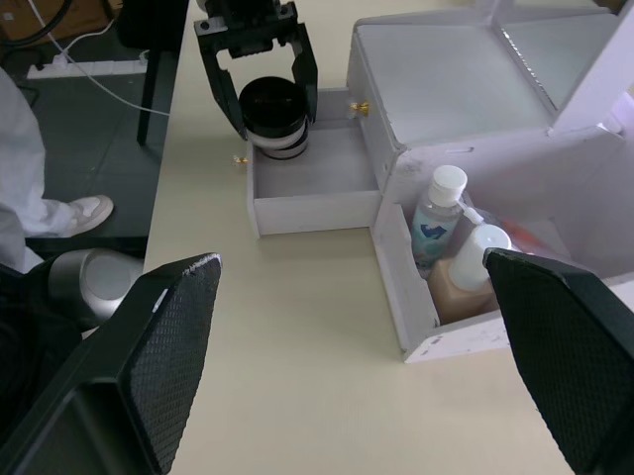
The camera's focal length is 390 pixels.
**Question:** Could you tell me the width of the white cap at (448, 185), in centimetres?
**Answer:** 2

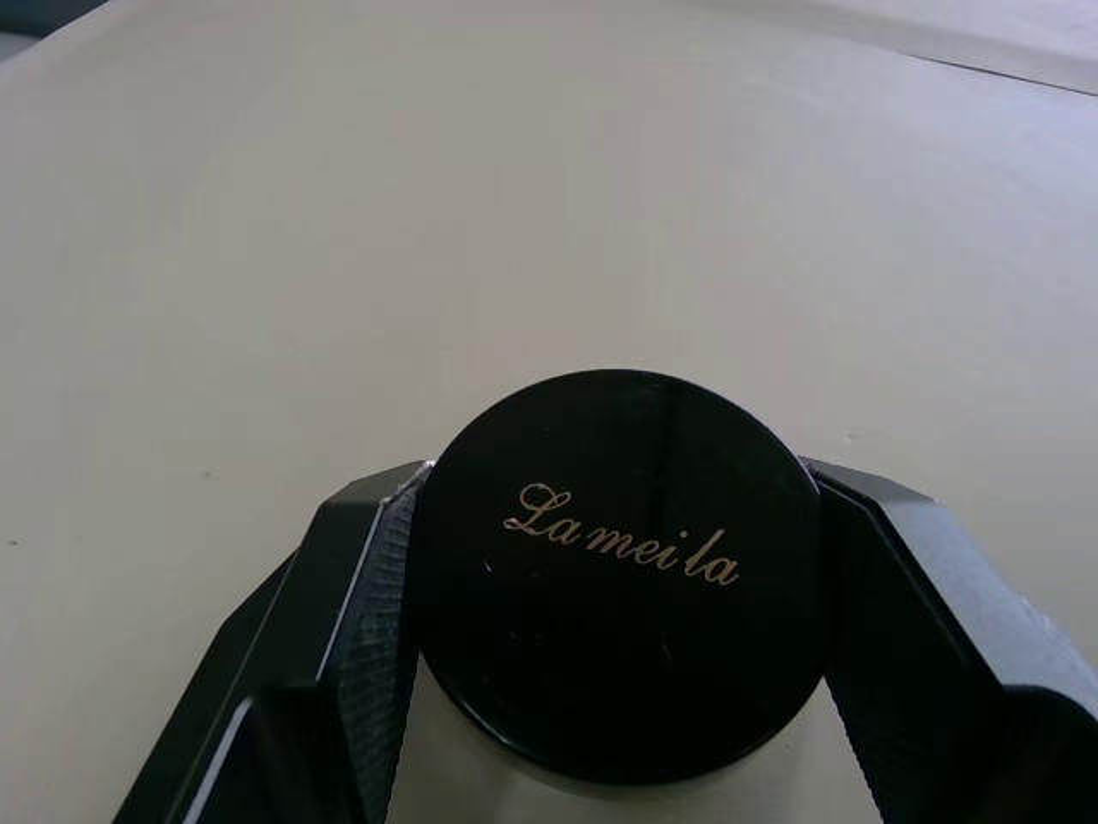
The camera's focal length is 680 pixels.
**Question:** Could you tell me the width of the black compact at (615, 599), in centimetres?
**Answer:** 5

